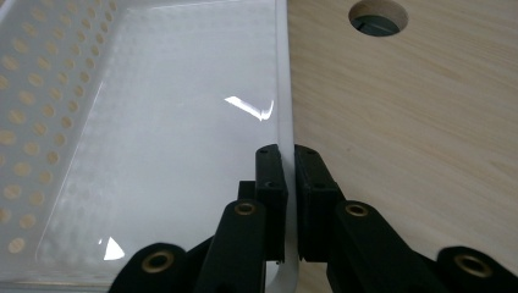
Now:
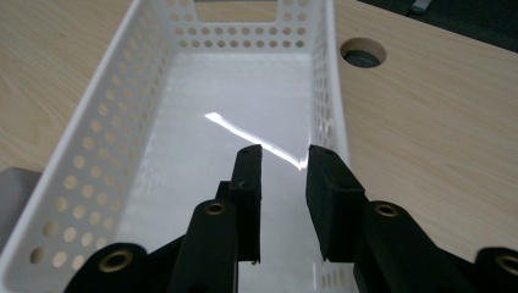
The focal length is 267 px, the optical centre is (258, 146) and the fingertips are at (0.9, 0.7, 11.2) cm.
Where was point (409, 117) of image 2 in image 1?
[439, 100]
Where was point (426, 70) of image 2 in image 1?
[461, 36]
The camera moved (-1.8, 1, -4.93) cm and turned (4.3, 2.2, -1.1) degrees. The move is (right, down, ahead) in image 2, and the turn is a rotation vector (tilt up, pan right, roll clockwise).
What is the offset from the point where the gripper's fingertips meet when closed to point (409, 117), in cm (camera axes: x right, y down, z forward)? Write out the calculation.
Same point in image 1: (439, 100)
Lens distortion: small
Corrected for the turn = (439, 100) rotated by (-4.3, -2.2, 1.1) degrees = (423, 125)
Parallax in x = 423 - 409 = 14 px
Pixels from centre = 423 - 258 = 165 px
Depth = (focal length * move right - pixels from centre * move ahead) / parallax = (267 * (-1.8) - 165 * (-4.93)) / 14 = (-480.6 - (-813.45)) / 14 = 332.85 / 14 = 23.8 cm
Right of the camera: about 13.7 cm
Down from the camera: about -2.6 cm
From the fingertips = (right, down, depth) - fingertips = (13.7, -2.6, 23.8) - (0.9, 0.7, 11.2) = (12.8, -3.3, 12.6) cm
If I closed now, would that point be between the fingertips? no
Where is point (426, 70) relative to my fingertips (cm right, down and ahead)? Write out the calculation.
Same point in image 1: (461, 36)
Lens distortion: small
Corrected for the turn = (461, 36) rotated by (-4.3, -2.2, 1.1) degrees = (442, 65)
Parallax in x = 442 - 426 = 16 px
Pixels from centre = 442 - 258 = 184 px
Depth = (focal length * move right - pixels from centre * move ahead) / parallax = (267 * (-1.8) - 184 * (-4.93)) / 16 = (-480.6 - (-907.12)) / 16 = 426.52 / 16 = 26.7 cm
Right of the camera: about 17.1 cm
Down from the camera: about -7.7 cm
From the fingertips = (right, down, depth) - fingertips = (17.1, -7.7, 26.7) - (0.9, 0.7, 11.2) = (16.2, -8.4, 15.5) cm
If I closed now, would that point be between the fingertips? no
